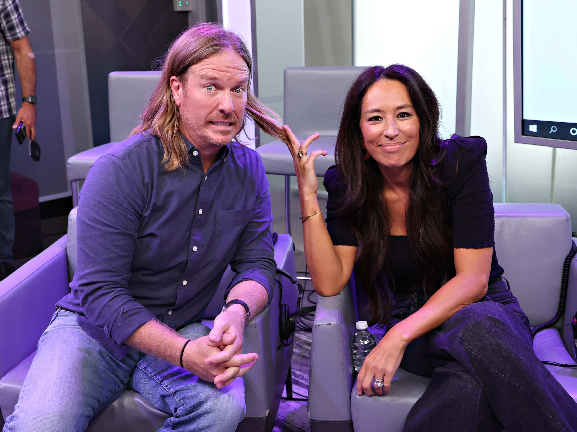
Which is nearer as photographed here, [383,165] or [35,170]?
[383,165]

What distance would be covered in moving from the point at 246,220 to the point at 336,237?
0.97 ft

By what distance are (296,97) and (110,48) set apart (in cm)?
176

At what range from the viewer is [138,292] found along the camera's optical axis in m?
1.67

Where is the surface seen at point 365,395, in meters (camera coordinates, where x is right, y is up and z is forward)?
(0.21, -0.50, 1.60)

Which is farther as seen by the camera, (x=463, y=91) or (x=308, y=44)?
(x=308, y=44)

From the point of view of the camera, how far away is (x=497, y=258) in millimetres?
1994

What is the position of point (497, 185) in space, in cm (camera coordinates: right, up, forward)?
(122, 18, 336)

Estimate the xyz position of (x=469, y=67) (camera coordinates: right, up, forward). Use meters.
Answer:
(1.00, 0.82, 3.19)

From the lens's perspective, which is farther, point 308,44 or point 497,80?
point 308,44

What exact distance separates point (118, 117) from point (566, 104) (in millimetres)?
2413

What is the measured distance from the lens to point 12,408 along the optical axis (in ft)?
5.38

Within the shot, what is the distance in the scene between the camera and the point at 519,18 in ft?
8.28

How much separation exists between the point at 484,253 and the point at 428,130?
407 millimetres

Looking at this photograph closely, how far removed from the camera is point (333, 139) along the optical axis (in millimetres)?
3090

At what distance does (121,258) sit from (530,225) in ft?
4.36

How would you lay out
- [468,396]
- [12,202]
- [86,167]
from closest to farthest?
[468,396], [86,167], [12,202]

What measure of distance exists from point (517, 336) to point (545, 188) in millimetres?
1887

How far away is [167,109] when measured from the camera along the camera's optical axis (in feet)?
5.68

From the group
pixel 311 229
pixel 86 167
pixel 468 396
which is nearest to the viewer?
pixel 468 396

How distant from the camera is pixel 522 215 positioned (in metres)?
1.96

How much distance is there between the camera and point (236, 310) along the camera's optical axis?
5.19 feet

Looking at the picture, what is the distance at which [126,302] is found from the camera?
1522 mm
